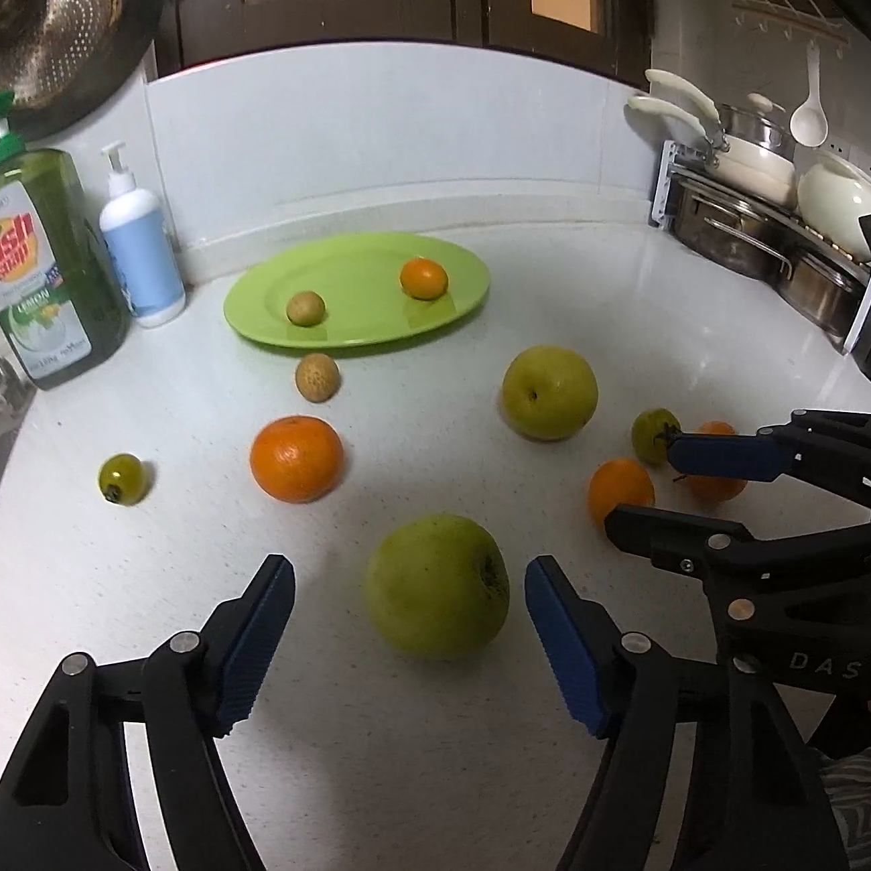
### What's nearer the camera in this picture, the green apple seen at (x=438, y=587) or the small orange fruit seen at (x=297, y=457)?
The green apple

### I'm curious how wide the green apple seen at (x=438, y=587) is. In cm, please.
4.6 cm

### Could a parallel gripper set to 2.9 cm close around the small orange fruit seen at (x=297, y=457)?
No

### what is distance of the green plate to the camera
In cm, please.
35.8 cm

